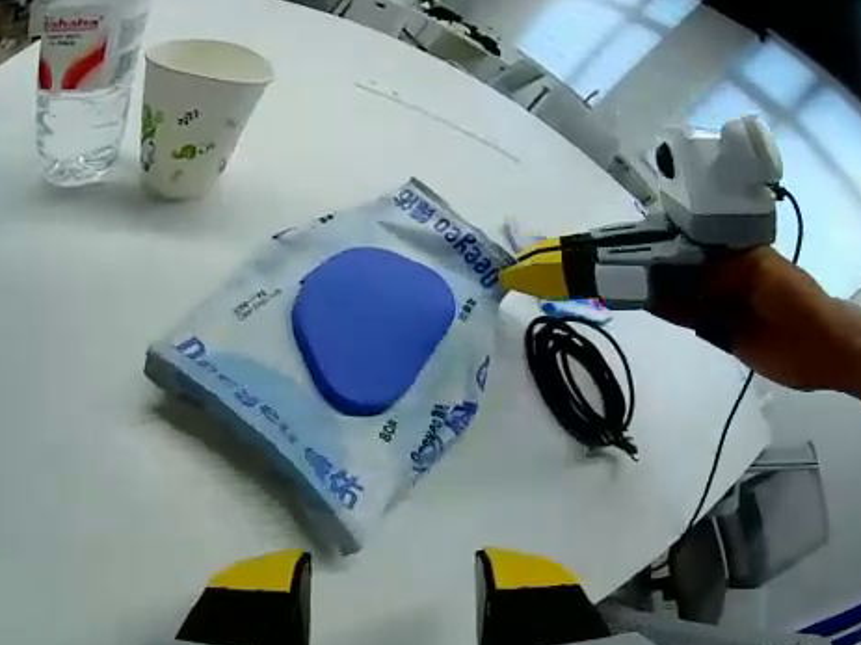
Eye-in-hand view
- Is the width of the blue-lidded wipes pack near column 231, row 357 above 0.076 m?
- Yes
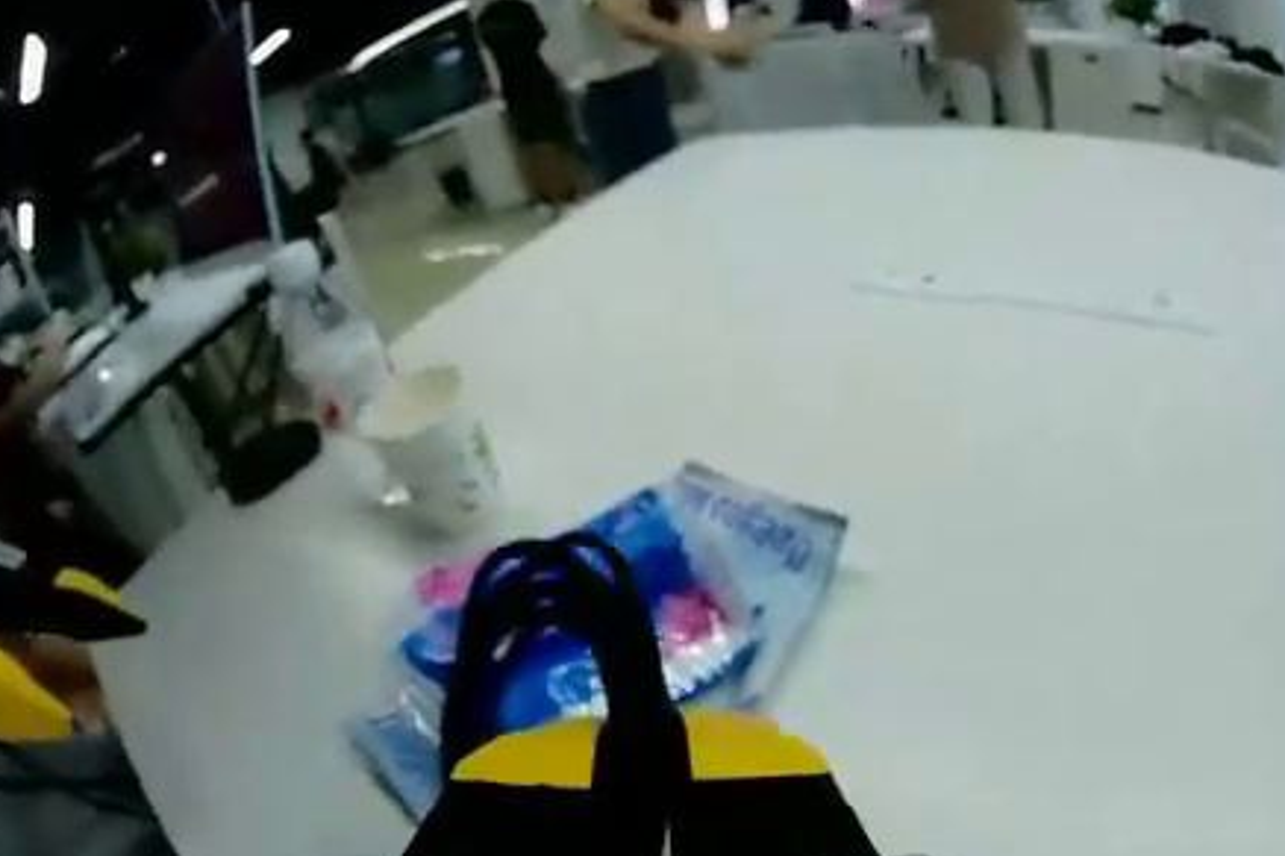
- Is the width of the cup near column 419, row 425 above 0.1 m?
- No
